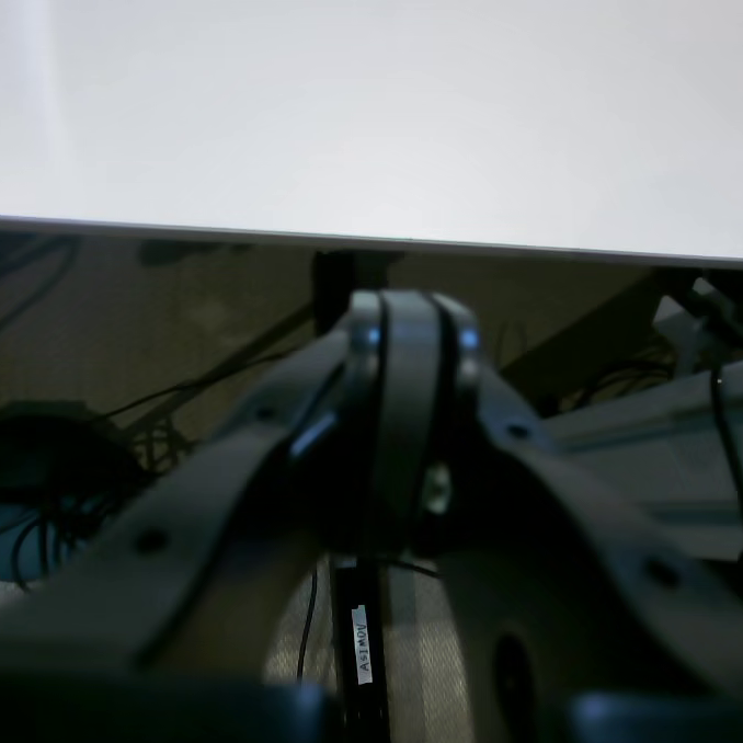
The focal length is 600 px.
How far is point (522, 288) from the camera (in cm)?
104.3
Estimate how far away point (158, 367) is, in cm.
91.0
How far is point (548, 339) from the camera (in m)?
1.03
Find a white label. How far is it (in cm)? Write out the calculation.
Pixel: (359, 612)
Edges: (357, 607), (365, 682)
Apparent span = sqrt((365 - 357)**2 + (682 - 607)**2) = 75 px
Actual span ~ 10.4 cm
Depth = focal length * actual span / apparent span = 600 * 10.4 / 75 = 83.2 cm
